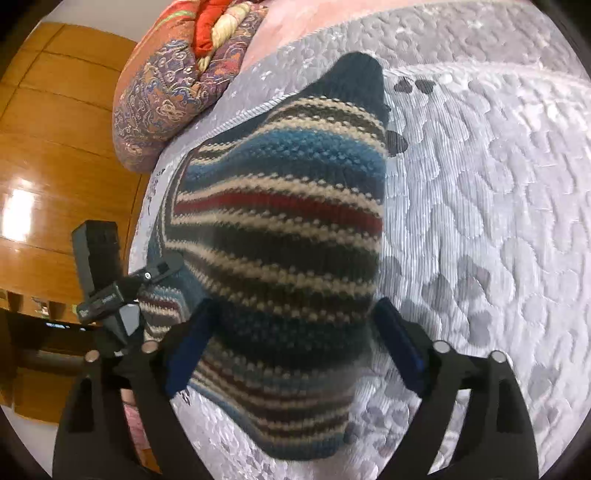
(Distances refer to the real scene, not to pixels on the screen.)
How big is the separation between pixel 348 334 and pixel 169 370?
0.081 m

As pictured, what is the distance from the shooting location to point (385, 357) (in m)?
0.124

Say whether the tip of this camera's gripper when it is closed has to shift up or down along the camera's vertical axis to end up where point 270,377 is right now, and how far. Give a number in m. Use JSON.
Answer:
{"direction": "down", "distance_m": 0.029}

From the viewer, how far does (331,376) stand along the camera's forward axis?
0.101 meters

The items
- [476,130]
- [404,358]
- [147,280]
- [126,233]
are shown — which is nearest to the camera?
[404,358]

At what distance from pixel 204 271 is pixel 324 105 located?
0.117 m

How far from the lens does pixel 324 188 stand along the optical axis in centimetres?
9.9

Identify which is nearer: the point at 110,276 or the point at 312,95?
the point at 312,95

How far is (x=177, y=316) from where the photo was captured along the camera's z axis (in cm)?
18.0

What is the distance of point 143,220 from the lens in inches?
24.01

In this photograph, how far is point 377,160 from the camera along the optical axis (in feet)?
0.349

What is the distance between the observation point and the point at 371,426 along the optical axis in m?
0.115

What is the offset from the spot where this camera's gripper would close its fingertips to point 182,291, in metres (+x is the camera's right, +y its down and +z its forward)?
(-0.100, 0.006, 0.046)

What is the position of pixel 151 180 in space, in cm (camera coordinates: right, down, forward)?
(-49.0, -21.1, 63.3)

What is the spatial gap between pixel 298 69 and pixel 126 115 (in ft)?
1.503

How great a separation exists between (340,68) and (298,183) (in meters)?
0.093

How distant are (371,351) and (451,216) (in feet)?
0.325

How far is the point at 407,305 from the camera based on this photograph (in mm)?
122

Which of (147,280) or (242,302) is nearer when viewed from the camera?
(242,302)

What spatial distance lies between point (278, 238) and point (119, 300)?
166 mm

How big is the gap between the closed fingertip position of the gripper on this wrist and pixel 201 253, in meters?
0.070

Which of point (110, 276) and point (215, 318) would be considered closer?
point (215, 318)

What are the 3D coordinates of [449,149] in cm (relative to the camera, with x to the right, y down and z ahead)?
(9.9, -6.0, 11.3)

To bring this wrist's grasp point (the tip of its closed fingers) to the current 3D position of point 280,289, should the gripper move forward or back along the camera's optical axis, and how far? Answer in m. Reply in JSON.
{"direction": "back", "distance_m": 0.032}

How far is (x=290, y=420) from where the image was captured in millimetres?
96

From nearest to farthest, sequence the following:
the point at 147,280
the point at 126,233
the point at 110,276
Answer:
the point at 147,280 < the point at 110,276 < the point at 126,233

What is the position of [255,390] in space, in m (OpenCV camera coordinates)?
(-0.021, 0.077, 0.098)
